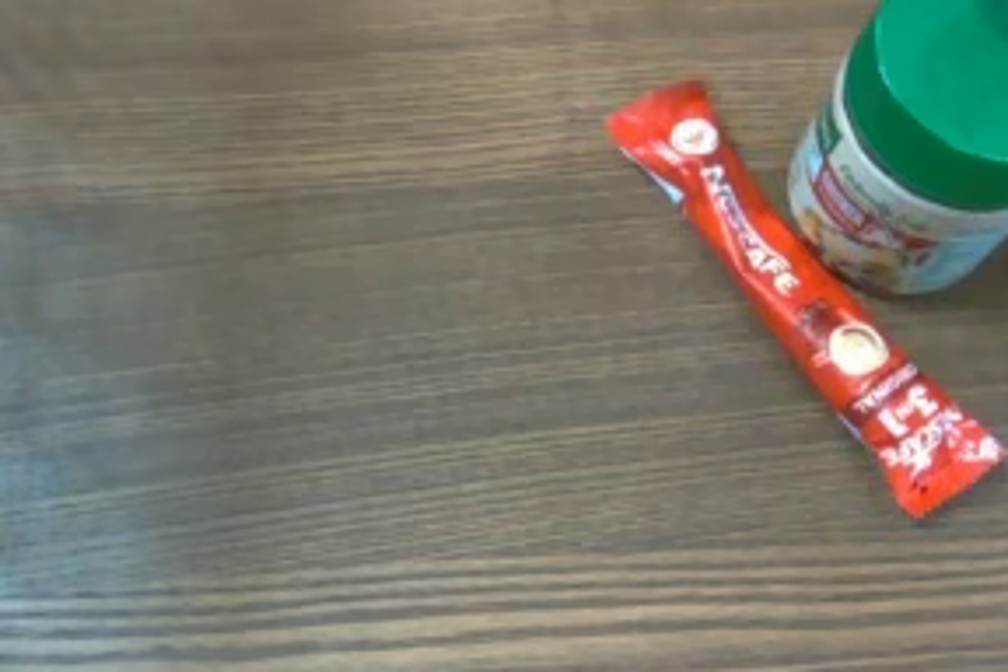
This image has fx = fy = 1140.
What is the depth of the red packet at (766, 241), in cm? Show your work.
Actual span ≈ 15.4 cm
Opposite edges: (652, 95), (961, 488)
Apparent span = √((961 − 652)² + (488 − 95)²) = 500 px
Depth = focal length × actual span ÷ apparent span = 1140 × 15.4 ÷ 500 = 35.1 cm
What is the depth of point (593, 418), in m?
0.34
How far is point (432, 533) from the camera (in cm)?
32.5
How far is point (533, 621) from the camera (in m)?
0.32
